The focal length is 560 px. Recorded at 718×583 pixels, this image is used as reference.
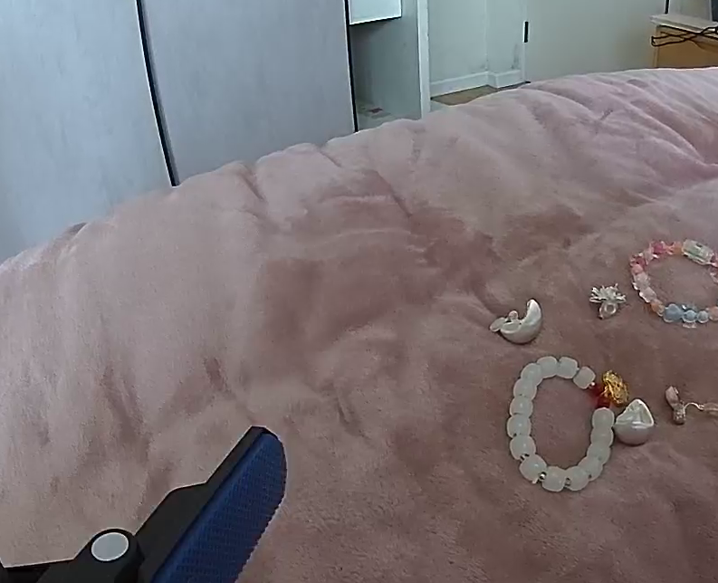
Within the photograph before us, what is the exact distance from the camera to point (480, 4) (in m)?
2.297

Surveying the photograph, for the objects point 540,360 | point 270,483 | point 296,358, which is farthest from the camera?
point 296,358

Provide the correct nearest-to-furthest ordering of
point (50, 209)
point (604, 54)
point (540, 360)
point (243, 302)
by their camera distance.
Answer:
point (540, 360) < point (243, 302) < point (50, 209) < point (604, 54)

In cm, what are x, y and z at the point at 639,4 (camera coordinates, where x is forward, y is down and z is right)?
(171.0, -110.6, 100.6)

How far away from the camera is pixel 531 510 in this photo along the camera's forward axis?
198 mm

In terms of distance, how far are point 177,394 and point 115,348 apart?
0.176ft

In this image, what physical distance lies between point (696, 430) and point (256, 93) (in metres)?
1.517

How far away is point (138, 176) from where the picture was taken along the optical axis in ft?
4.727

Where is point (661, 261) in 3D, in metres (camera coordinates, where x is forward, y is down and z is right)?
(0.312, -0.019, 0.188)

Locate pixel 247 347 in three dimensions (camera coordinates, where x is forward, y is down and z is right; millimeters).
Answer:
(291, 29, -60)

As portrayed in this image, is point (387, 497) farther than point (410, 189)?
No

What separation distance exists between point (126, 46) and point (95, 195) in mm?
401

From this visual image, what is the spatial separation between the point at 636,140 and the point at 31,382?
0.477 m

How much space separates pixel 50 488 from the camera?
0.728 feet

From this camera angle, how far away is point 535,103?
0.479 m

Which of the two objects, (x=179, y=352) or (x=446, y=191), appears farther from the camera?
(x=446, y=191)

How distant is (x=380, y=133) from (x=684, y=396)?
1.090ft

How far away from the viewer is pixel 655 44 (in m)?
1.362

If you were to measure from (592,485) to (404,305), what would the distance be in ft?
0.471

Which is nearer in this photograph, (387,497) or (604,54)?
(387,497)

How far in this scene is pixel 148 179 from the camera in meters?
1.464

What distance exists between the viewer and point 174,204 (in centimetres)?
39.2

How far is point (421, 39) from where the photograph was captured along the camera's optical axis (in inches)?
64.19
